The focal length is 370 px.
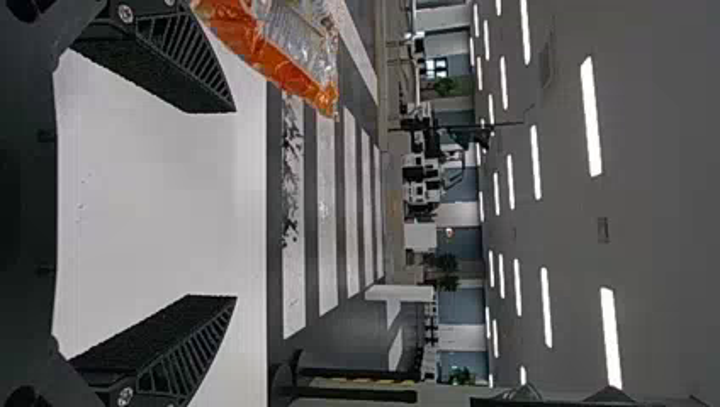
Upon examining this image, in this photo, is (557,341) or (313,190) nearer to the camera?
(313,190)

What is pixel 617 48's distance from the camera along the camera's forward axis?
10.822ft

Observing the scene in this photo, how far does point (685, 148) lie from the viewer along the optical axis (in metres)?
2.440

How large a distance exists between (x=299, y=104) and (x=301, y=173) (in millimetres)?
562

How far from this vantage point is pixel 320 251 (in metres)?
3.290

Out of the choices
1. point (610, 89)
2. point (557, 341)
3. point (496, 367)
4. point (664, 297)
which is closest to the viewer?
point (664, 297)

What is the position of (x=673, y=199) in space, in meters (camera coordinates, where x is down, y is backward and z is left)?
(-0.019, -2.584, -2.175)

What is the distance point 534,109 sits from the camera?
6.211 meters

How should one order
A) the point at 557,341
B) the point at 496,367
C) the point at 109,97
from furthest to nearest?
the point at 496,367, the point at 557,341, the point at 109,97

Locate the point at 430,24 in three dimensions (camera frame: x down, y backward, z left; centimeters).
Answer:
(-632.8, -1307.5, -230.3)

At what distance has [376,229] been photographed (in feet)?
19.402

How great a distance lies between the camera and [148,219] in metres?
0.448

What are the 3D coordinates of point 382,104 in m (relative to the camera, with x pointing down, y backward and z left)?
(-1.808, -6.821, -0.317)

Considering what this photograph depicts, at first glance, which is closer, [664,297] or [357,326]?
[664,297]

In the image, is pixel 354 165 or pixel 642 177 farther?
pixel 354 165

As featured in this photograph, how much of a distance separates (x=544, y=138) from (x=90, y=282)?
20.502 ft

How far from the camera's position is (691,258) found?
242.1 cm

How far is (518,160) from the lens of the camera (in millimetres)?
7610

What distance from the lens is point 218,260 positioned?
57.9 cm

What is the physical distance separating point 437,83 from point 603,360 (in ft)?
36.402

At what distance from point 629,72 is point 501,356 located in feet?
30.728

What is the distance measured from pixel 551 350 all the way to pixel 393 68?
612.6 cm

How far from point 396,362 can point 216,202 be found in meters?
7.730
